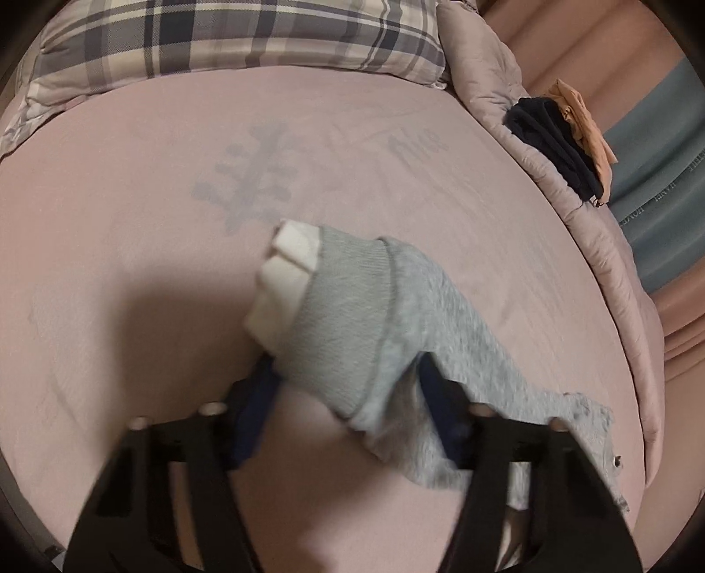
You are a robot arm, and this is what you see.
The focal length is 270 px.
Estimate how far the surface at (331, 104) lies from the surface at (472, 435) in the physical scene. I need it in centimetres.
28.1 centimetres
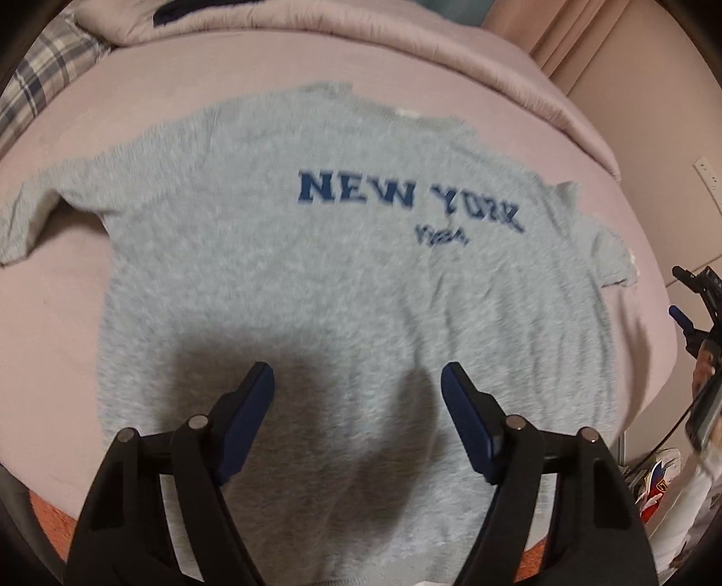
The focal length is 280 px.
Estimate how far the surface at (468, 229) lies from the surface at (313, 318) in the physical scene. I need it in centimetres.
14.2 centimetres
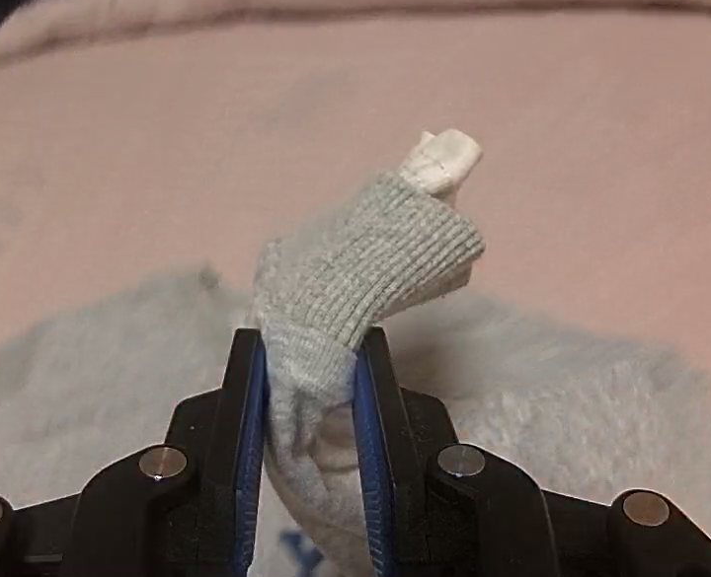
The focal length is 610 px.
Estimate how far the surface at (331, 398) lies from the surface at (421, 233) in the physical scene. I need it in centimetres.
4.3 centimetres
